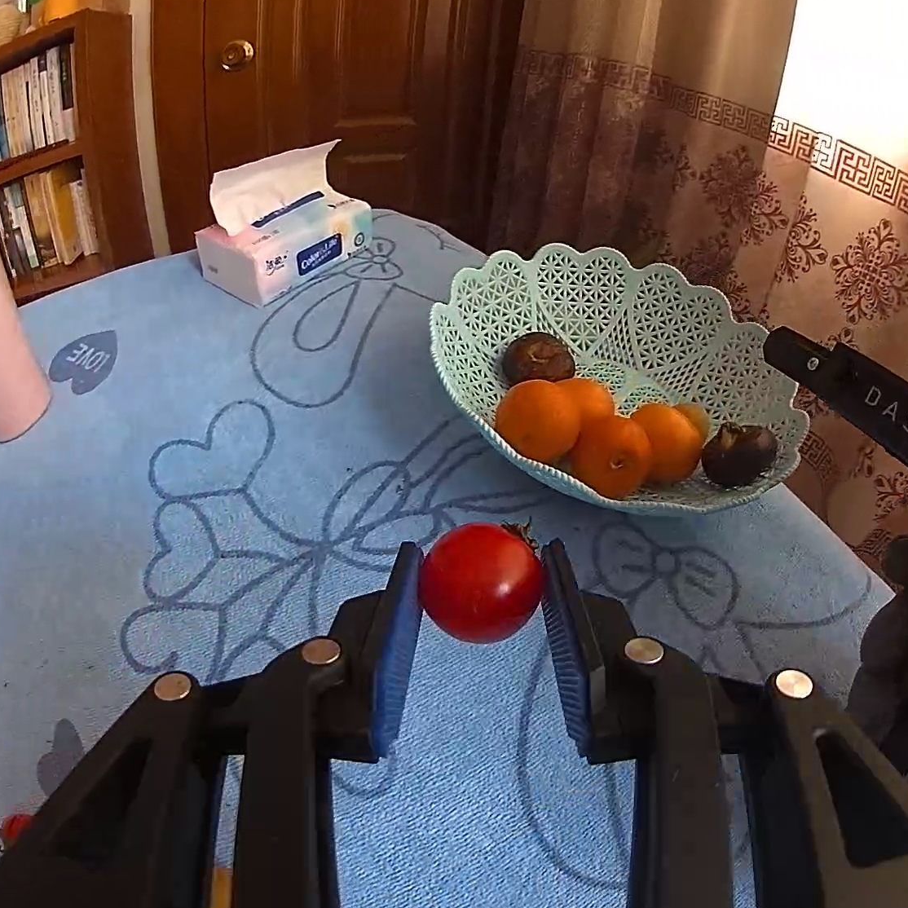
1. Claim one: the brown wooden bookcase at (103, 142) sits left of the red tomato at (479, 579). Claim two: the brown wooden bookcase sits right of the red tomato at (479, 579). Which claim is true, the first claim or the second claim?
the first claim
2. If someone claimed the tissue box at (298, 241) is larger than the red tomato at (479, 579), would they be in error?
no
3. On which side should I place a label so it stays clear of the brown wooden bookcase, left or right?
right
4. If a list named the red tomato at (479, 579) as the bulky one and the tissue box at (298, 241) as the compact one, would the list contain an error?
yes
